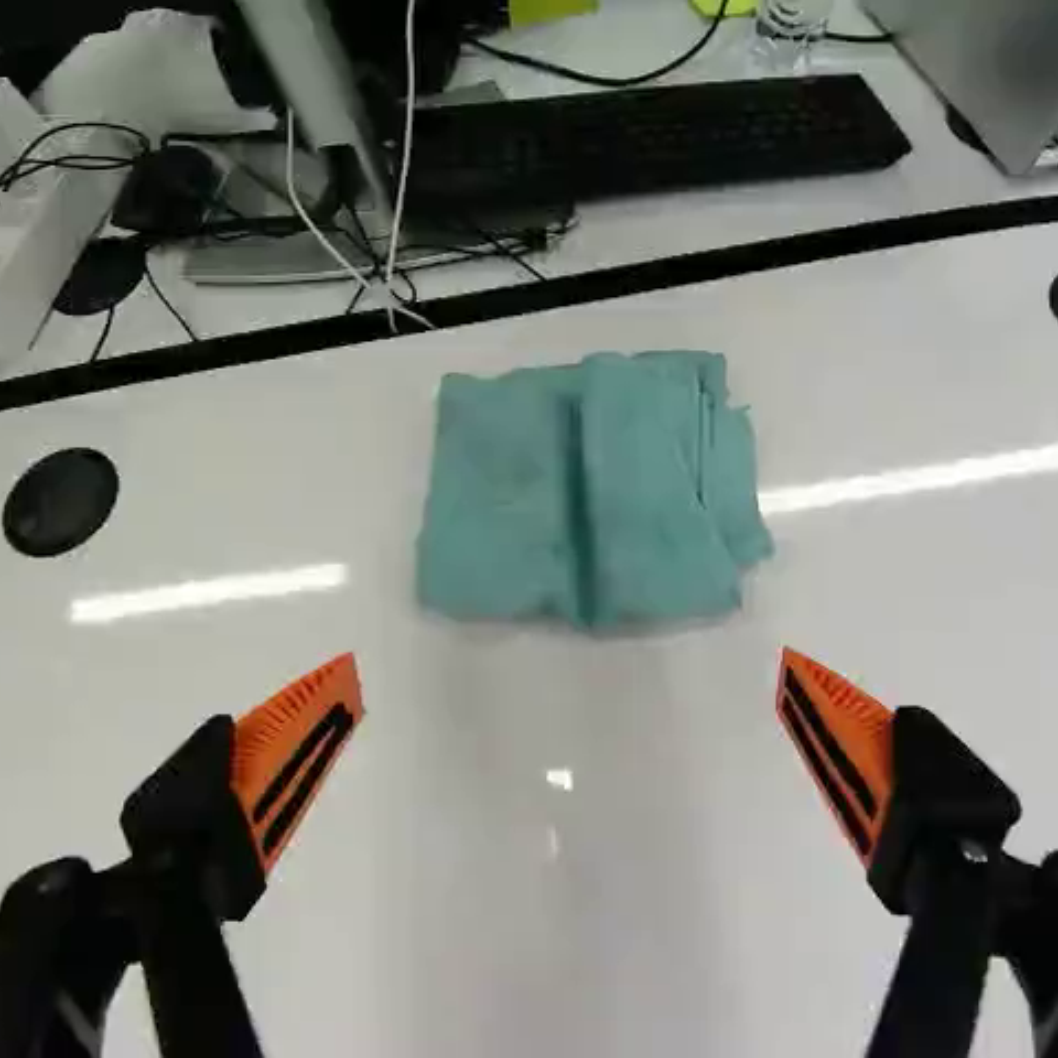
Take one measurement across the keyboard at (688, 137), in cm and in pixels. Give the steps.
Real size ≈ 41.6 cm
Endpoints: (414, 163), (892, 119)
Size in the image = √((892 − 414)² + (163 − 119)²) = 480 px
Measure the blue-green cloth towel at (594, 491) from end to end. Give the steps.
Real size ≈ 22.2 cm
Endpoints: (430, 496), (754, 487)
Size in the image = √((754 − 430)² + (496 − 487)²) = 324 px
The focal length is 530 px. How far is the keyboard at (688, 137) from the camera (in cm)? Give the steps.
Distance = focal length × real size / size in the image = 530 × 41.6 / 480 = 45.9 cm
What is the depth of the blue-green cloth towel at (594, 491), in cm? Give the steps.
Distance = focal length × real size / size in the image = 530 × 22.2 / 324 = 36.3 cm
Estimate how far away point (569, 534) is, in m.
0.35
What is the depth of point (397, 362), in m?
0.42
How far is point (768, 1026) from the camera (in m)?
0.26
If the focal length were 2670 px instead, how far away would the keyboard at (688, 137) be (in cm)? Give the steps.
Distance = focal length × real size / size in the image = 2670 × 41.6 / 480 = 231.4 cm
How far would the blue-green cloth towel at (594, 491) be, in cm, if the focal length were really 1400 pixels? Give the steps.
Distance = focal length × real size / size in the image = 1400 × 22.2 / 324 = 95.9 cm
